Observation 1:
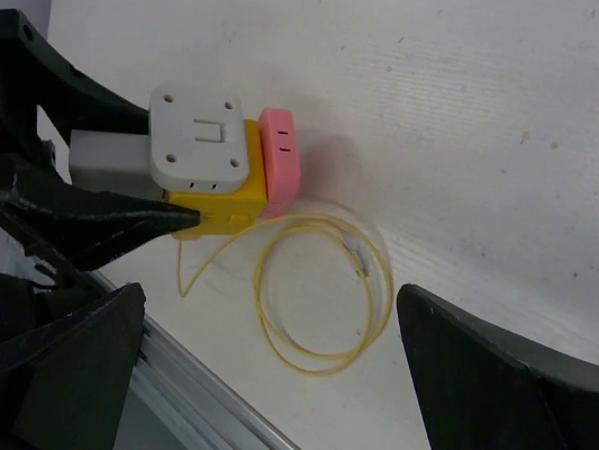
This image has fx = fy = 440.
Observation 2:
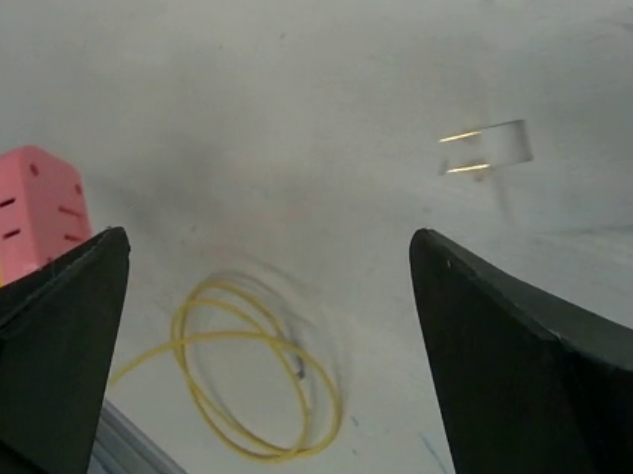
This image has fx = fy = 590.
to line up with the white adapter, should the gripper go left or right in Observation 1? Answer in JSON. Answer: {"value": "left"}
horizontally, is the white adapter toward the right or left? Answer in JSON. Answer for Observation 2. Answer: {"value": "right"}
